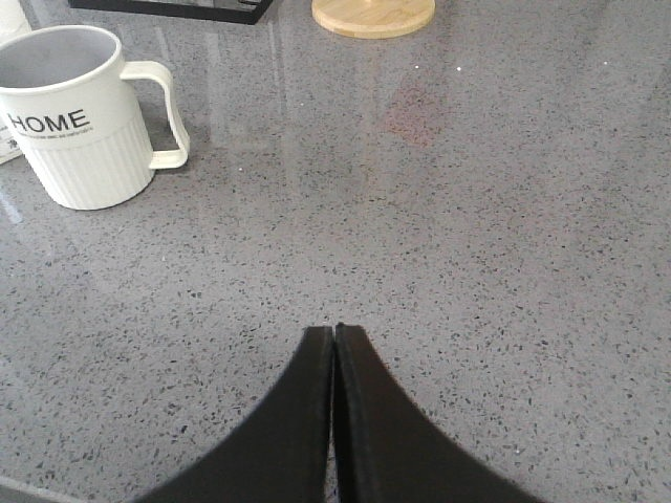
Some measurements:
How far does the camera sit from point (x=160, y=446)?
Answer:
24.4 cm
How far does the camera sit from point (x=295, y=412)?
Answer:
7.8 cm
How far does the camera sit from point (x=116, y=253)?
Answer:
33.0 cm
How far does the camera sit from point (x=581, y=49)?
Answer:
49.4 cm
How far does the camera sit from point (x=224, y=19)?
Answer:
55.7 cm
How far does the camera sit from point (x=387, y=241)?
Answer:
33.2 cm
